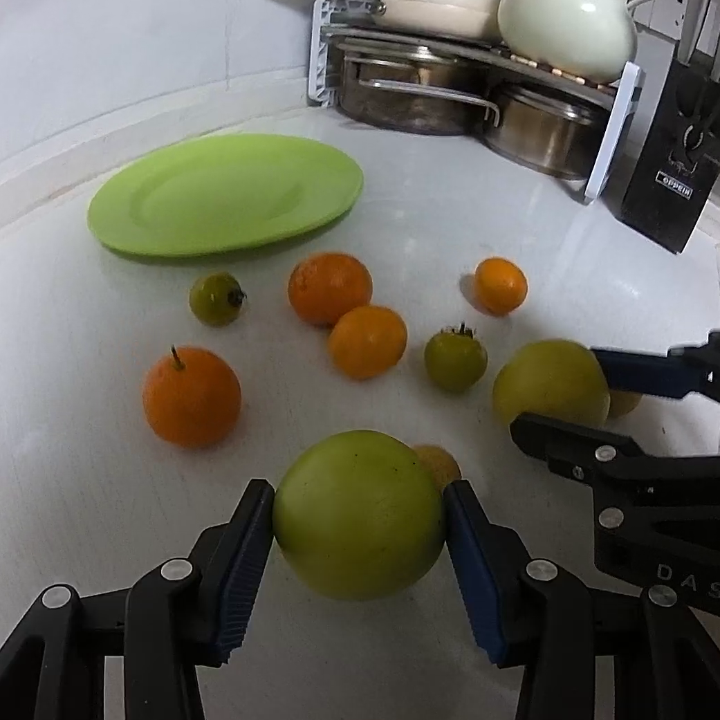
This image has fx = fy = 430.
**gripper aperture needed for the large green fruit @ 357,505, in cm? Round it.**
Maybe 4 cm.

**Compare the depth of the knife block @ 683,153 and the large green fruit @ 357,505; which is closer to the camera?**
Pretty sure it's the large green fruit.

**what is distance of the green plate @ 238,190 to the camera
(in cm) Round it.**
I'd say 32 cm.

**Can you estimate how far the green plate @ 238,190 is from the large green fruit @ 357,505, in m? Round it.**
They're about 0.30 m apart.

